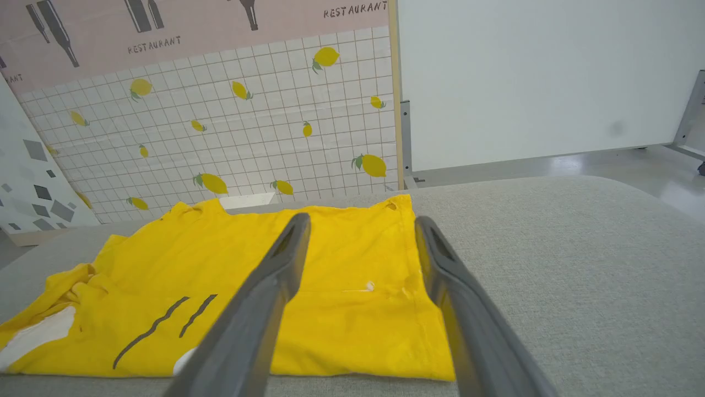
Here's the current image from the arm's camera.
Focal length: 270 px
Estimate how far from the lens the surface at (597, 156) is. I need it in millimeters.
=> 1155 millimeters
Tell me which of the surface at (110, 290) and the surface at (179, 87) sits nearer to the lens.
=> The surface at (110, 290)
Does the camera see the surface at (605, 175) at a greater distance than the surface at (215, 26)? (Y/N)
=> Y
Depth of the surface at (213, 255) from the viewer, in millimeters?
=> 350 millimeters
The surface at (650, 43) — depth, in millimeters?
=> 902 millimeters
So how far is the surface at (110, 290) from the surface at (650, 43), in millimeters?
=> 1599 millimeters
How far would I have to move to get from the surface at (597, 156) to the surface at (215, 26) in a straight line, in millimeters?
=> 1539 millimeters
